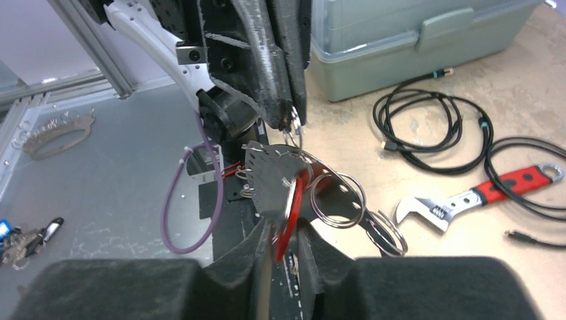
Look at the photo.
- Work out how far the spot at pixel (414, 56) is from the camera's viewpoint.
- 519 mm
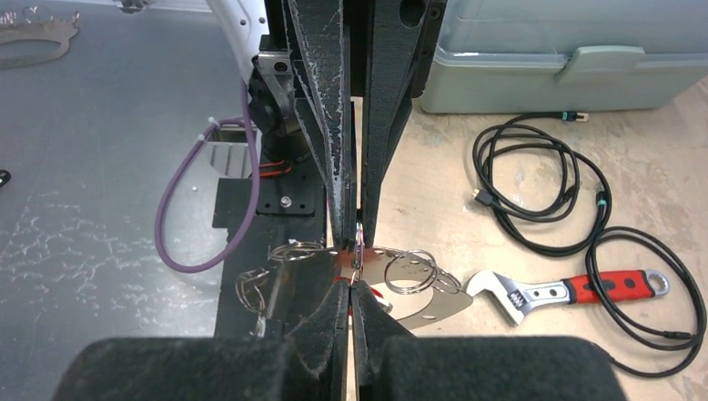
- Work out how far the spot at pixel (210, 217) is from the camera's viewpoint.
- 455 mm
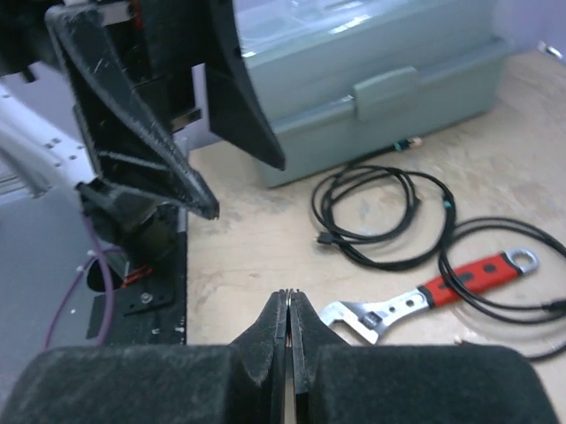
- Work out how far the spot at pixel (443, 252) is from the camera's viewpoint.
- 436 mm
